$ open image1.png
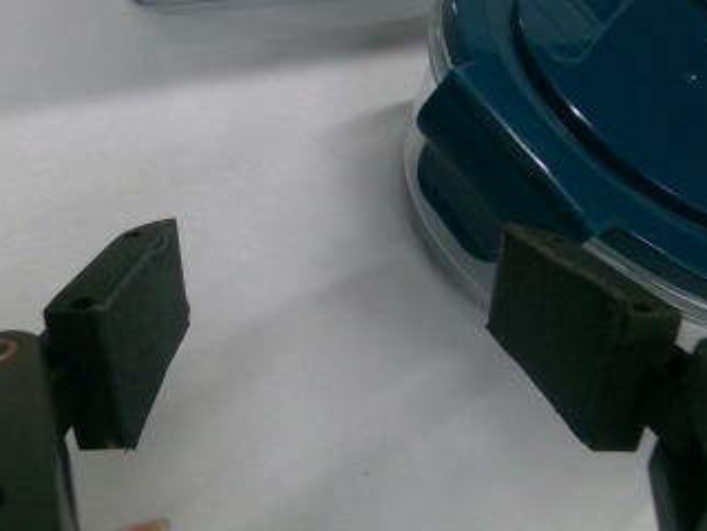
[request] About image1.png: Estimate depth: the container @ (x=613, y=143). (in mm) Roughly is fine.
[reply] 123 mm
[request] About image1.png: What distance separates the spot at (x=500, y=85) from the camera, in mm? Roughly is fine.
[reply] 123 mm
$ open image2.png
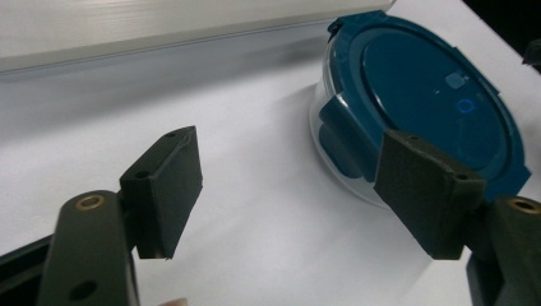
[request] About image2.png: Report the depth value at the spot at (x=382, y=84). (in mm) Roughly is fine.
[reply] 163 mm
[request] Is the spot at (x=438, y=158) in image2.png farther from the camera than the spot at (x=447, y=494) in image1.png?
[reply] no
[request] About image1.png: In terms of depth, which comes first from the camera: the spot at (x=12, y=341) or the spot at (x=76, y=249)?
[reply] the spot at (x=12, y=341)
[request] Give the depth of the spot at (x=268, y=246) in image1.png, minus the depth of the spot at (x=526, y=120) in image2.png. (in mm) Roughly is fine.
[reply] -204 mm
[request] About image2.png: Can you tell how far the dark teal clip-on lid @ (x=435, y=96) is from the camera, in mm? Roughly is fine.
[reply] 179 mm
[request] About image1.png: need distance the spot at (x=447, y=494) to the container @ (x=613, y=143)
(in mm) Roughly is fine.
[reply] 101 mm
